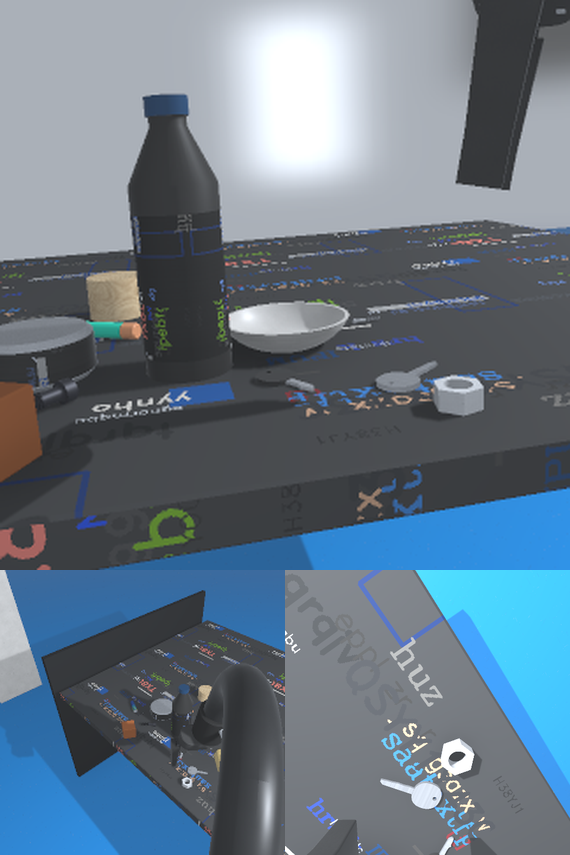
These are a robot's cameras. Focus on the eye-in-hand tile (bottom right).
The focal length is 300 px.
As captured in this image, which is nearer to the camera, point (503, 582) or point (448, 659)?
point (448, 659)

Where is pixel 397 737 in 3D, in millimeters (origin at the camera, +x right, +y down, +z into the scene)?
(-27, 21, 265)

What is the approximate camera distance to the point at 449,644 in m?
0.242

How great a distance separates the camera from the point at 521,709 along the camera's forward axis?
35.59 inches

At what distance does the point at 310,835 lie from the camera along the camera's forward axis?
294 mm

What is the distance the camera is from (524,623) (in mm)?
827

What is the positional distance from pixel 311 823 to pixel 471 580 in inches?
28.00

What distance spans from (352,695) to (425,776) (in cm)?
9.8

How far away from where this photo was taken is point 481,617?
32.29 inches

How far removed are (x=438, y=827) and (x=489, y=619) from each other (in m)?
0.662

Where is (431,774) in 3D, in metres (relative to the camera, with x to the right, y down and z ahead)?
(0.004, 0.058, 0.278)

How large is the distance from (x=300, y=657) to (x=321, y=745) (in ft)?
0.249

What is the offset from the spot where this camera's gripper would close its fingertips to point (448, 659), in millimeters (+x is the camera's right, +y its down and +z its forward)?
(-3, -104, 98)

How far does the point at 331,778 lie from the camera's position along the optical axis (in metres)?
0.276

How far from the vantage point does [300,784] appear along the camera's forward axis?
0.276 meters

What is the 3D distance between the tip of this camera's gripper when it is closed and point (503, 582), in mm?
785

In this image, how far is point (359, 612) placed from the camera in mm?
233

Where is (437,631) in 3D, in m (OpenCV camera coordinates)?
(0.008, -0.064, 0.239)

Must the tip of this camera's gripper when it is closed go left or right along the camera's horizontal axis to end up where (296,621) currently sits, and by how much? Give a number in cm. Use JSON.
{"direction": "left", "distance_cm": 11.9}

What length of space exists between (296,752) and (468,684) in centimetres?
15.9

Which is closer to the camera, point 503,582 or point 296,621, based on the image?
point 296,621

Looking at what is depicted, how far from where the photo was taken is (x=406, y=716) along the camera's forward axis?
0.260 metres

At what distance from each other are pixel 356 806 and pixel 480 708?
14.7 cm
